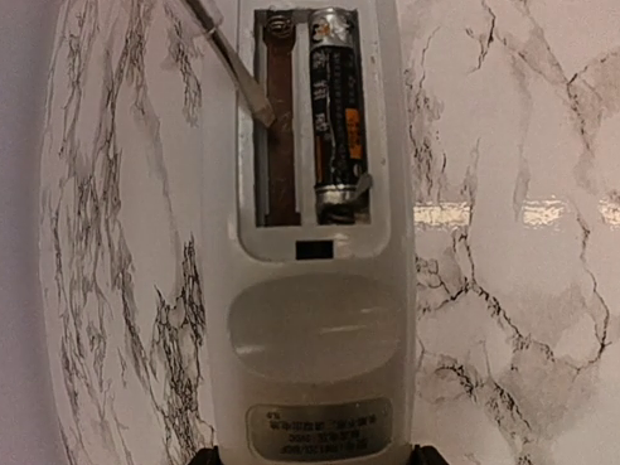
**Question:** Compute the depth of the point at x=47, y=73 in camera coordinates. No need to be exact.
**Answer:** 459 millimeters

**Question:** Of the point at x=42, y=77 and the point at x=169, y=383, which is a longer way from the camera?
**Answer:** the point at x=42, y=77

**Question:** Figure out the depth difference between the point at x=178, y=209 and the closer point at x=382, y=129
No need to be exact.
**Answer:** 193 millimeters

